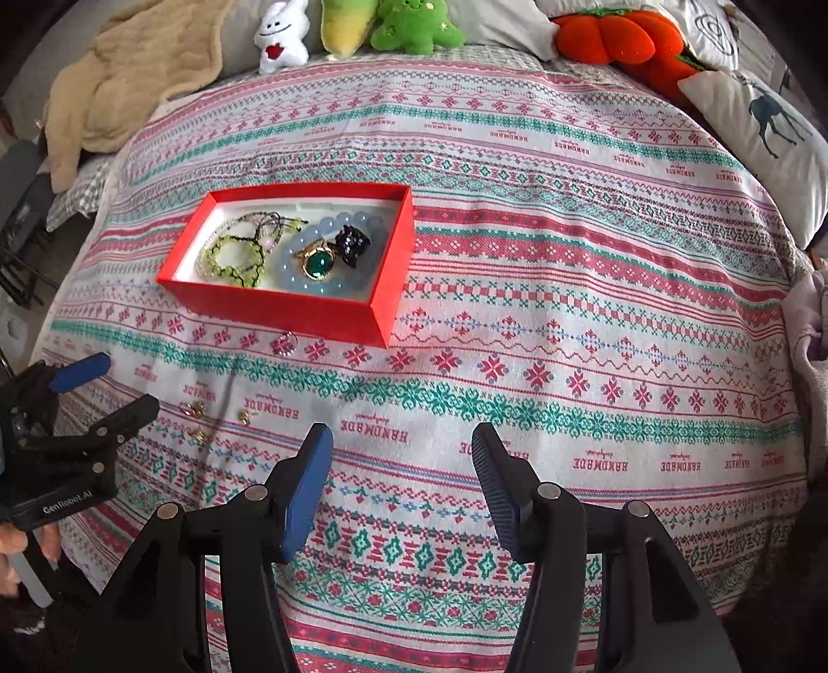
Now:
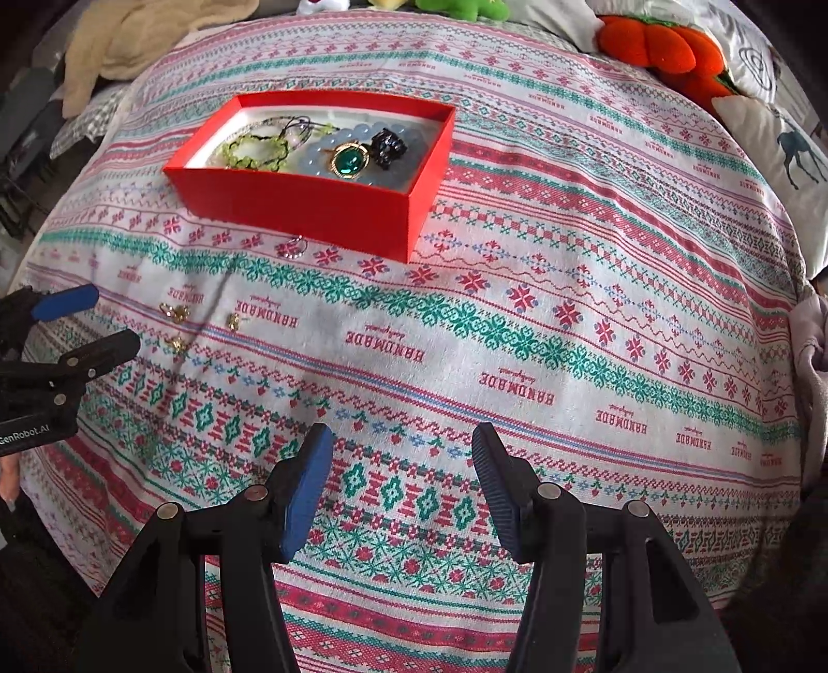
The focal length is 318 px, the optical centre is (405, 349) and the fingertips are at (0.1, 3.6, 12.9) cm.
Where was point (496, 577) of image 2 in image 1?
[489, 610]
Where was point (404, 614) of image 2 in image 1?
[414, 644]
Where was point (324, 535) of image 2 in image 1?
[341, 588]
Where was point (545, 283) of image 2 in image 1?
[515, 348]
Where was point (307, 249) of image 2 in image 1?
[297, 344]
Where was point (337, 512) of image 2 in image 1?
[350, 569]
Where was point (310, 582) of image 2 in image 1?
[334, 623]
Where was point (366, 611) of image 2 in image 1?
[382, 643]
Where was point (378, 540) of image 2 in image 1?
[385, 588]
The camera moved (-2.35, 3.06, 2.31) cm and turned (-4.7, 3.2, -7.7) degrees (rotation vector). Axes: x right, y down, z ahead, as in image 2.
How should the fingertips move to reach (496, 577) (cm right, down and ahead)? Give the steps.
Same point in image 1: (489, 610)
Lens distortion: too large to triangulate
Estimated depth: about 11.9 cm
Right of the camera: about 4.4 cm
Down from the camera: about 10.9 cm
Offset = (right, down, depth) - fingertips = (4.4, 10.9, 11.9) - (0.1, 3.6, 12.9) = (4.3, 7.3, -1.0) cm
Between the fingers? no
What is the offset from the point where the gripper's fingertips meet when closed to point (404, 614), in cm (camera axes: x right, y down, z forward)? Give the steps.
Same point in image 1: (414, 644)
Lens distortion: too large to triangulate
Estimated depth: about 11.0 cm
Right of the camera: about 0.0 cm
Down from the camera: about 12.4 cm
Offset = (right, down, depth) - fingertips = (0.0, 12.4, 11.0) - (0.1, 3.6, 12.9) = (-0.1, 8.8, -1.9) cm
Between the fingers? no
